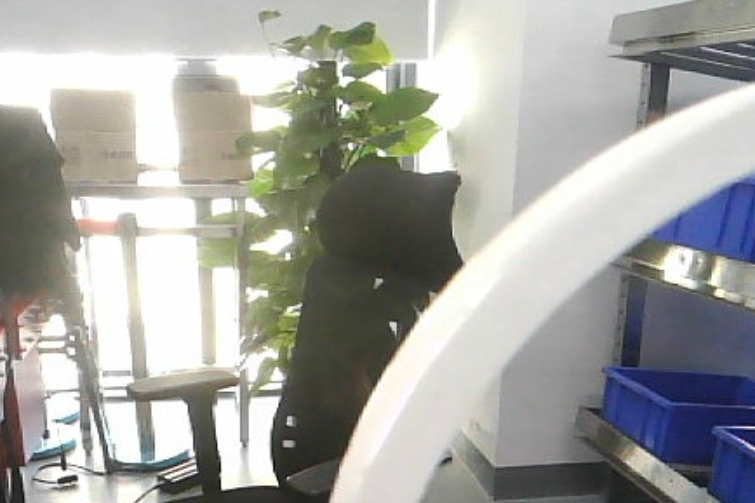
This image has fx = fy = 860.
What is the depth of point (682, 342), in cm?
256.7
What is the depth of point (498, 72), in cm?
241.1
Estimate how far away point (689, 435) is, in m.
2.077
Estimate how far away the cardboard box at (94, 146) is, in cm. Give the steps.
Physical span ≈ 26.2 cm
Opposite edges: (94, 91), (94, 180)
Apparent span = 180 - 91 = 89 px
Depth = focal length · physical span / apparent span = 860 · 26.2 / 89 = 253.2 cm
